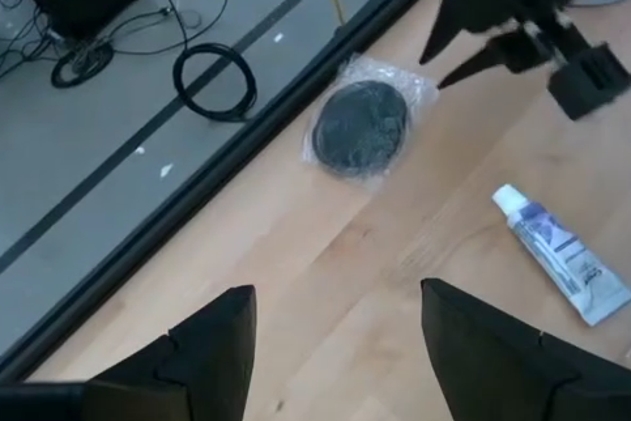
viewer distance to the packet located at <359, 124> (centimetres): 36.3
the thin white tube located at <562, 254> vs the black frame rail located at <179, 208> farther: black frame rail
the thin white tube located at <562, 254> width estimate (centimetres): 2.9
